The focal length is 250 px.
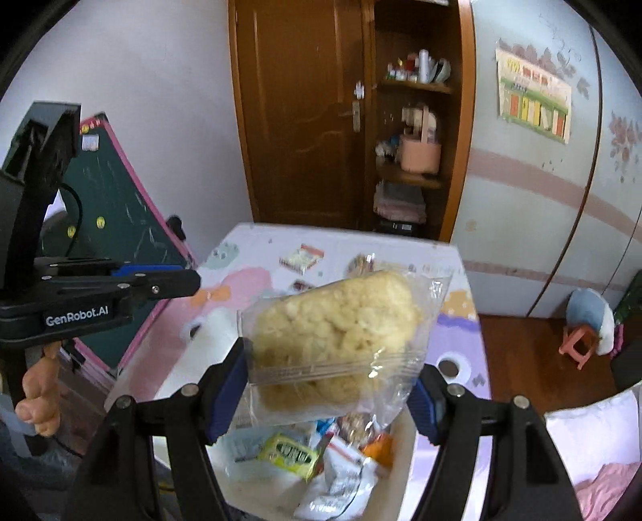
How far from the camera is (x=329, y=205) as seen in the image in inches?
66.81

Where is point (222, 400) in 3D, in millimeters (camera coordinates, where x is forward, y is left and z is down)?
(74, 35, 44)

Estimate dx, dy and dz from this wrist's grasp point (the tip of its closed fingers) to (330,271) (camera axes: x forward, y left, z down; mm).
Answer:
(417, -19, -47)

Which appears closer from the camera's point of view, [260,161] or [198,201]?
[198,201]

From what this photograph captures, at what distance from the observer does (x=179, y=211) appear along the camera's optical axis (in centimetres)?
107.3

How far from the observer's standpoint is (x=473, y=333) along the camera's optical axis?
391mm

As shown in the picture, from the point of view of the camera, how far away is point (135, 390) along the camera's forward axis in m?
0.32

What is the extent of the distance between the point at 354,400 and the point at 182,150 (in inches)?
52.70

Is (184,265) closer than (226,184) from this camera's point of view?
Yes

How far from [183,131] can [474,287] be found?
171.4 centimetres

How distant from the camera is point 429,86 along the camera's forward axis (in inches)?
24.81

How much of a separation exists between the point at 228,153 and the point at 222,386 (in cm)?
163.6

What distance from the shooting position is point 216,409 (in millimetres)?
67

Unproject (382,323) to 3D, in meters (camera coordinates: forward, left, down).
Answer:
(0.087, -0.022, 0.017)

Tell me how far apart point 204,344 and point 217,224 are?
127.2 centimetres

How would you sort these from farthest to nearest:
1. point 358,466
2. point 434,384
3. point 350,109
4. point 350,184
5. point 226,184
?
point 350,184, point 226,184, point 350,109, point 358,466, point 434,384

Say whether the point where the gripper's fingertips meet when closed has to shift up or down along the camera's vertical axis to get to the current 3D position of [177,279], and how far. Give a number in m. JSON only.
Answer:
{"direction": "up", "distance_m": 0.034}

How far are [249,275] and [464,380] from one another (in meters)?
0.49

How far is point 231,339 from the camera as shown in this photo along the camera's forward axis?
15.28 inches

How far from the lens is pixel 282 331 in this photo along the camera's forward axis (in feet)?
0.32

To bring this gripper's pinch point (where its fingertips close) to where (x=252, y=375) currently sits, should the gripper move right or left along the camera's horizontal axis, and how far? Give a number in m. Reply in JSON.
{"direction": "left", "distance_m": 0.030}

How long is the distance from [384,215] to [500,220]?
590 millimetres

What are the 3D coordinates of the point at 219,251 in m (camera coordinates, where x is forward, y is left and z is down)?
(0.633, 0.280, -0.068)

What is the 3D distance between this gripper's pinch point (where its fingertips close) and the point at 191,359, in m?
0.27

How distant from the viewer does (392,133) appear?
1.25 m

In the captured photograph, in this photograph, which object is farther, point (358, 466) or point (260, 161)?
point (260, 161)

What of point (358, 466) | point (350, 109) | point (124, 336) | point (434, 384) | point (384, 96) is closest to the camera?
point (434, 384)
